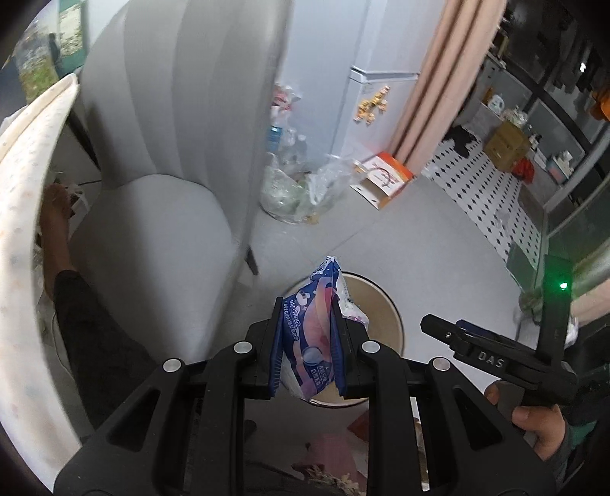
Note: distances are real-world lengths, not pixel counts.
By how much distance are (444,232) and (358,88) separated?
2.752 feet

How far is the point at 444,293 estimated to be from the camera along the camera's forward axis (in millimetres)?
903

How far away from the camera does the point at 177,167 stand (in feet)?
1.46

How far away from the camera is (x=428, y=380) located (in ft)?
0.20

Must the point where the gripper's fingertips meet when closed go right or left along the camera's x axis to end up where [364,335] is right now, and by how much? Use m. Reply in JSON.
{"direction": "right", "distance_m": 0.024}

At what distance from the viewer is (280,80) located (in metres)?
0.84

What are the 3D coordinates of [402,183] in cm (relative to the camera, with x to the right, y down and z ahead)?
(46.3, -29.0, 102.6)

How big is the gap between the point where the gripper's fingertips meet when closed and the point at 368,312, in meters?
0.38

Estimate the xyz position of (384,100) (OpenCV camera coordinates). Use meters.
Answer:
(0.306, -0.554, 0.743)

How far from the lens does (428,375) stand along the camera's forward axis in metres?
0.06

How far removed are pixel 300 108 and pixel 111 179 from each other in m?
0.77

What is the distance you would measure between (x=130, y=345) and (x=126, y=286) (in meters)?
0.13

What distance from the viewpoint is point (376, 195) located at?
1.03 m

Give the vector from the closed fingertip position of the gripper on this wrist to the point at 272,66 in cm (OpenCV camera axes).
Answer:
(-3.6, -22.7, 6.8)

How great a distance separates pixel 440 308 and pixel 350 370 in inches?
39.57

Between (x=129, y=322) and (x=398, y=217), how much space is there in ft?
3.61

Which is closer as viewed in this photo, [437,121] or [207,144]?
[207,144]

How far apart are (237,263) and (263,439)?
0.64 meters

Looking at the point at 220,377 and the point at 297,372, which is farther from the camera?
the point at 297,372

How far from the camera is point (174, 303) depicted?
1.097 feet

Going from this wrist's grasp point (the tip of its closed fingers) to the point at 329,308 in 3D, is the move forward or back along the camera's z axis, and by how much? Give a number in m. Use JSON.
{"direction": "back", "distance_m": 0.024}

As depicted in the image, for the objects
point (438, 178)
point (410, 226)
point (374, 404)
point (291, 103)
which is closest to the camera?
point (374, 404)

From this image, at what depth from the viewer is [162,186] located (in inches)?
17.50

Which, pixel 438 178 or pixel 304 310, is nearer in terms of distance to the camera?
pixel 304 310

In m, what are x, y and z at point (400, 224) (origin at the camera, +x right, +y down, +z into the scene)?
(0.451, -0.094, 1.046)

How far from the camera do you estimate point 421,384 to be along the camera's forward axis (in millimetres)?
61

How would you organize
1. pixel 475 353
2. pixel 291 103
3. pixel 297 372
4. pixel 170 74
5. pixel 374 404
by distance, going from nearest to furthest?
pixel 374 404
pixel 297 372
pixel 475 353
pixel 170 74
pixel 291 103
